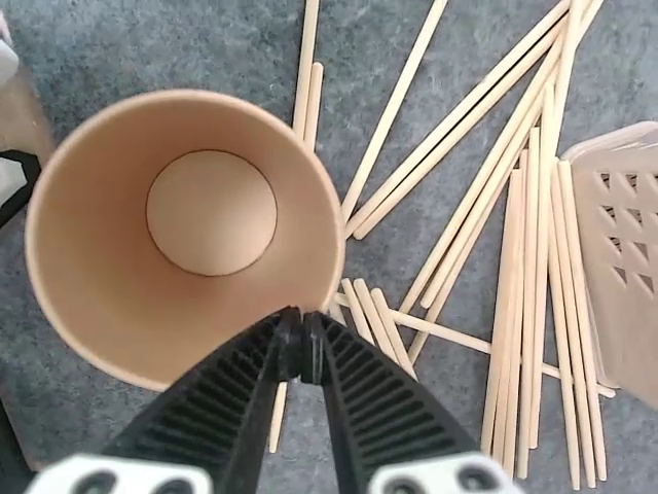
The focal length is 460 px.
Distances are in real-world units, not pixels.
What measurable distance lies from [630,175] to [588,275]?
0.067m

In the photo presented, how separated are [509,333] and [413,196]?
9.0 centimetres

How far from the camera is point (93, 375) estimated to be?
22.4 centimetres

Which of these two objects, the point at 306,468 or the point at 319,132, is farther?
the point at 306,468

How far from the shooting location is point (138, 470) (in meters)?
0.074

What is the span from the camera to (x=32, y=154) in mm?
203

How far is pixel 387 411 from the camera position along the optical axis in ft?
0.306

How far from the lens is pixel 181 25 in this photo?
203 mm

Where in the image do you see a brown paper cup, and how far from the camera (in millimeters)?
(194, 216), 200 millimeters

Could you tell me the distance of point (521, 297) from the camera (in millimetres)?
247

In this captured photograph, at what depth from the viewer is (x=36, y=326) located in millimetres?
216

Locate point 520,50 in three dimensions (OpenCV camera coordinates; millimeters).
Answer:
(89, -96, 227)

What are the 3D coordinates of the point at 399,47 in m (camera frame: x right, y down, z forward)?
(0.028, -0.094, 0.219)

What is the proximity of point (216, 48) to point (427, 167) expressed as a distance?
0.365 feet

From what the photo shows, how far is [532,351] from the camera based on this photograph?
252 millimetres

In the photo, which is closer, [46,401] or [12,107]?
[12,107]

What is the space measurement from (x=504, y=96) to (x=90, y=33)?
19.1cm

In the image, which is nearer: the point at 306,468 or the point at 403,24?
the point at 403,24
